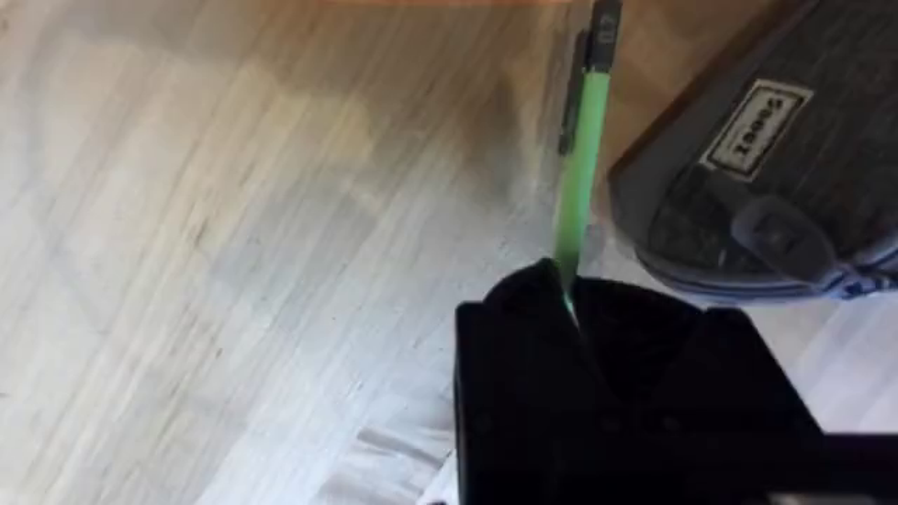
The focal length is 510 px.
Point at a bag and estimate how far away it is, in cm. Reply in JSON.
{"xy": [755, 191], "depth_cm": 16.9}
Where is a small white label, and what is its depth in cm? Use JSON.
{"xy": [775, 100], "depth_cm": 17.8}
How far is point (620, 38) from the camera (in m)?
0.205
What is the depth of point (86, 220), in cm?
18.8
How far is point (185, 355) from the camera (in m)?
0.209
